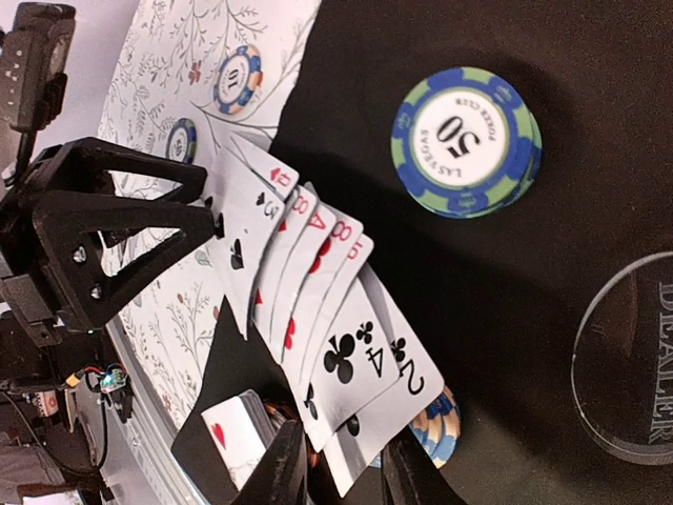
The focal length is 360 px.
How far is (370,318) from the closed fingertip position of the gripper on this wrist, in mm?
35

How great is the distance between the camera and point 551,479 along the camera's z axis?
0.086 m

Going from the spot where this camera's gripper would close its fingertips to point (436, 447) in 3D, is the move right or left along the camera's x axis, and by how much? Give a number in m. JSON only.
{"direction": "right", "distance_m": 0.029}

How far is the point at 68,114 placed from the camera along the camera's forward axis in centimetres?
36.8

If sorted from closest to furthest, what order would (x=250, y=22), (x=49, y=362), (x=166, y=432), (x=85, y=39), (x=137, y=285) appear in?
1. (x=137, y=285)
2. (x=250, y=22)
3. (x=166, y=432)
4. (x=49, y=362)
5. (x=85, y=39)

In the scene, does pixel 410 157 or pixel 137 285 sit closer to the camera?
pixel 410 157

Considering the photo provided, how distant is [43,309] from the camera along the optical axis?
114 millimetres

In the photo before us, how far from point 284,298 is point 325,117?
0.238 ft

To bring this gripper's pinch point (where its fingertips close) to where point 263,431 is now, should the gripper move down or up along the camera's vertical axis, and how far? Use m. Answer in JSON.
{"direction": "down", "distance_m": 0.031}

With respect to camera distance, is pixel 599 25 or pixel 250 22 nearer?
pixel 599 25

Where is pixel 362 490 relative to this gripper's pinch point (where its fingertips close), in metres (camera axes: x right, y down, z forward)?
(0.009, 0.053, 0.040)

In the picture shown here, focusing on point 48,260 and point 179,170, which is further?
point 179,170

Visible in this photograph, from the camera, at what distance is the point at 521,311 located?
0.311 feet

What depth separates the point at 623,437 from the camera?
0.231 feet

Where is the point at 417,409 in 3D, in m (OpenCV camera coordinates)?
(0.020, 0.039, 0.082)

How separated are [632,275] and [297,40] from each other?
0.162 meters

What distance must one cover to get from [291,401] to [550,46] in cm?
17.2

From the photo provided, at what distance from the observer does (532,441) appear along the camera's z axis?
0.091m

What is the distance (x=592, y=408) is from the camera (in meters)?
0.078

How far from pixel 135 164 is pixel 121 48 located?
1.161 feet

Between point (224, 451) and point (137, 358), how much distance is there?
182 mm

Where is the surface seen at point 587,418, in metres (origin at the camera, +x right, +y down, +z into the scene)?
(0.072, 0.049, 0.079)

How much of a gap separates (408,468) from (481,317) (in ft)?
0.175

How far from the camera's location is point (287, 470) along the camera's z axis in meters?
0.069

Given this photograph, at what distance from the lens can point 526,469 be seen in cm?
9.1

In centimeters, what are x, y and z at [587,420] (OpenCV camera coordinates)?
(7.3, 5.0, 7.9)

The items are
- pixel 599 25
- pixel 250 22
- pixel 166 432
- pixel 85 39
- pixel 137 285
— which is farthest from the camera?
pixel 85 39
